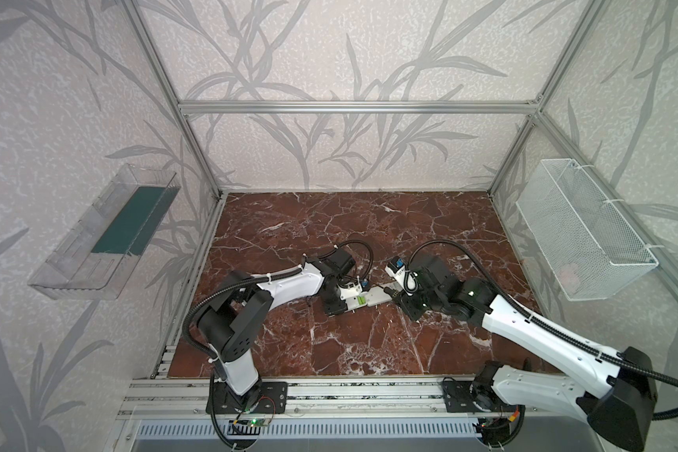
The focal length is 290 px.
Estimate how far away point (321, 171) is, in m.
1.216
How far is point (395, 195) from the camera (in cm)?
124.1
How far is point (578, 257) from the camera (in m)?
0.802
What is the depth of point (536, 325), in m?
0.475
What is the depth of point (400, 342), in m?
0.851
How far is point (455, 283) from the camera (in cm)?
60.0
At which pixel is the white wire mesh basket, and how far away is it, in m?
(589, 247), 0.651 m
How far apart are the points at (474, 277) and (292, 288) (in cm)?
36.1
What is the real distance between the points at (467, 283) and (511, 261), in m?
0.597
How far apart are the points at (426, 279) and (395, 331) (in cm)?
34.6
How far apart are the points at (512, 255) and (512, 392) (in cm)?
57.4
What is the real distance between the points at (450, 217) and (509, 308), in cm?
69.4
